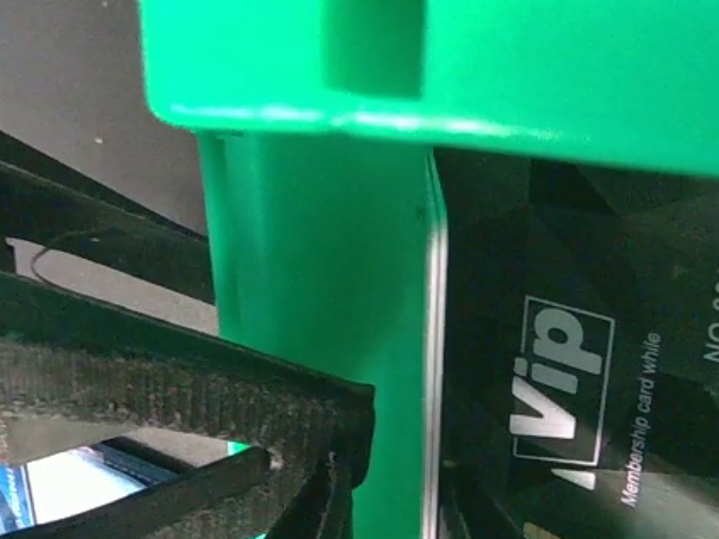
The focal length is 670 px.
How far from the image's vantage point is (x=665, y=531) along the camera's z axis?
0.101m

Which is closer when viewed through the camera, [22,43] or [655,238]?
[655,238]

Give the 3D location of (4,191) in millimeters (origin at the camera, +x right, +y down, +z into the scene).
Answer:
(-63, -14, 118)

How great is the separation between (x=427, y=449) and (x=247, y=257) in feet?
0.162

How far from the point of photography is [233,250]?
0.093 meters

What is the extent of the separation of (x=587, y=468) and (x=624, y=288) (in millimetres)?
31

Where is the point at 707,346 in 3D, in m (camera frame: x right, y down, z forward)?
(0.048, 0.011, 0.091)

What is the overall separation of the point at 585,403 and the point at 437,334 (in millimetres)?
26

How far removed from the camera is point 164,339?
7.8 cm

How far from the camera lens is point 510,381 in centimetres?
10.9

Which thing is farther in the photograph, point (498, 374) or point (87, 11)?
point (87, 11)

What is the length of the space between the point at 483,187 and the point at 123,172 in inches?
3.90

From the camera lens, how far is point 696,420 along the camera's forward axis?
0.094m

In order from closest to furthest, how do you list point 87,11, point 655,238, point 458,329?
point 655,238
point 458,329
point 87,11

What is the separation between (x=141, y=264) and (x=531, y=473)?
0.079 meters

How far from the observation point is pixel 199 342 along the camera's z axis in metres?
0.082

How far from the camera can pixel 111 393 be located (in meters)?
0.074

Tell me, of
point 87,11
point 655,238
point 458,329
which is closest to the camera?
point 655,238

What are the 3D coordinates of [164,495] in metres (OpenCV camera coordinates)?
(-0.027, 0.032, 0.093)

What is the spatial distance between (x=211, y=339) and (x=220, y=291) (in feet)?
0.047

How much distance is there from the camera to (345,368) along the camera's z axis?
0.339 ft

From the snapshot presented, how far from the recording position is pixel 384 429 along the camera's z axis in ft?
0.366
